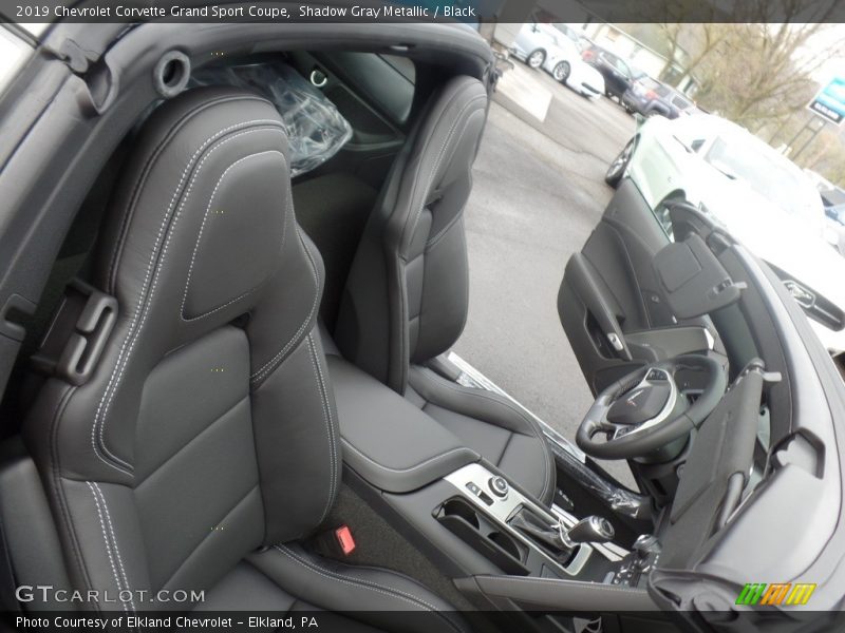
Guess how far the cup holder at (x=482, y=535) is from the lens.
roughly 1225 millimetres
